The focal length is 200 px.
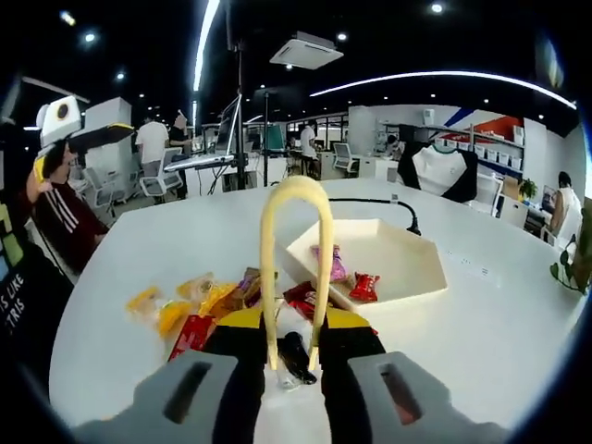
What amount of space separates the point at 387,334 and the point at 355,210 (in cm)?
36.4

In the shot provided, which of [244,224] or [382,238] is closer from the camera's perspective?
[382,238]

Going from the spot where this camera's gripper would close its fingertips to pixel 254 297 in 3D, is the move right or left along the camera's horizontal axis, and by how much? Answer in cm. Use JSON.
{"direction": "left", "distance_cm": 4.8}

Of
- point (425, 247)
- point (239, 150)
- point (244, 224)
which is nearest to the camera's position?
point (425, 247)

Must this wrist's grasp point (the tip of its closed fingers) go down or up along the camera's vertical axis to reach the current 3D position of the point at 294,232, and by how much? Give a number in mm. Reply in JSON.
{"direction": "up", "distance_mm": 33}

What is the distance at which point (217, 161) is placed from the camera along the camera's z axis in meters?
0.64

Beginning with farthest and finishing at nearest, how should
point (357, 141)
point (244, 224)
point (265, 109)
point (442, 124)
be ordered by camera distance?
point (357, 141) → point (442, 124) → point (265, 109) → point (244, 224)

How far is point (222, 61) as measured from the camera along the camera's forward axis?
8.448ft

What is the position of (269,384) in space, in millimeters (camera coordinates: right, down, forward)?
(-17, 120, 104)

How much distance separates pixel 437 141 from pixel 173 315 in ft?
17.44

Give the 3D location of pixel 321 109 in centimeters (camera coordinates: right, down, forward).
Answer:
(85.1, -335.6, 516.8)

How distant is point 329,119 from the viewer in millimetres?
5185

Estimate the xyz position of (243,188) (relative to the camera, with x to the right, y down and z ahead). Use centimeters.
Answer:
(-23.9, -15.5, 90.9)

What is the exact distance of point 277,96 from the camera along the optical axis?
171.5cm

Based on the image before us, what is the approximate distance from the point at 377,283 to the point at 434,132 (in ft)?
17.20

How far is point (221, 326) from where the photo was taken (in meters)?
0.08

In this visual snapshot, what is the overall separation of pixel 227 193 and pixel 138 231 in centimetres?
33.6

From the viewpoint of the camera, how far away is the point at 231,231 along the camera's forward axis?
1.145 ft

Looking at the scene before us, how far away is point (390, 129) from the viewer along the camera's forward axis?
461.7cm

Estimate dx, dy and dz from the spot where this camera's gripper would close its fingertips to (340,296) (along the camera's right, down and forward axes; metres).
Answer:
(0.030, 0.010, 0.028)

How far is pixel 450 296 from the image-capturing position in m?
0.17

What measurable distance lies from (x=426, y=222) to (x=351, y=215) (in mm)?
202

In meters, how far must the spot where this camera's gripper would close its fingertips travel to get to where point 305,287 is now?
0.07

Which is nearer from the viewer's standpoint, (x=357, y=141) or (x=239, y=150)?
(x=239, y=150)

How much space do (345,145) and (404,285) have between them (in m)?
3.65

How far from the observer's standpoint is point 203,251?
0.28 m
